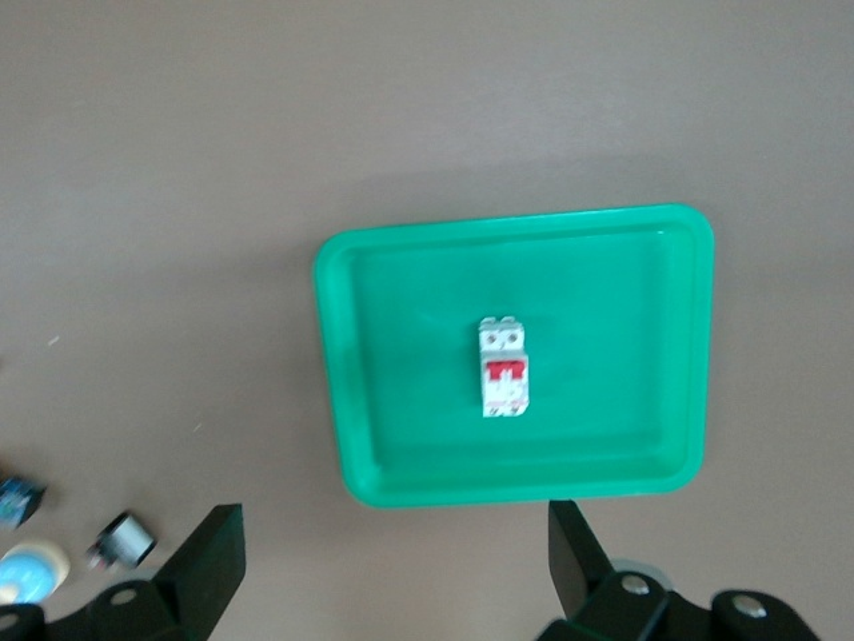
the tray seen at (347, 401) real width:
336 millimetres
depth to the tray seen at (347, 401):
474 millimetres
